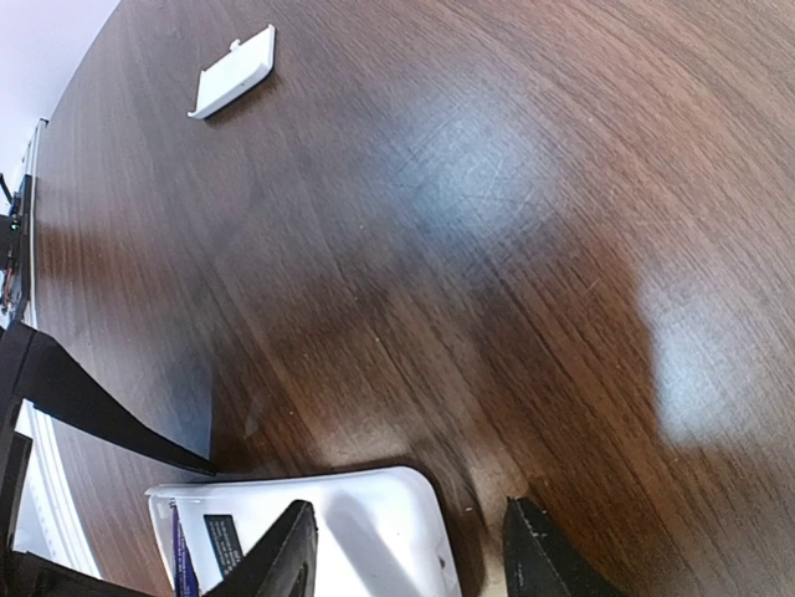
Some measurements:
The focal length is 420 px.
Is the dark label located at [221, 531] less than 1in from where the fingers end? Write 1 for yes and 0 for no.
0
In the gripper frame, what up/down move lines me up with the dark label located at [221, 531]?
down 1.2in
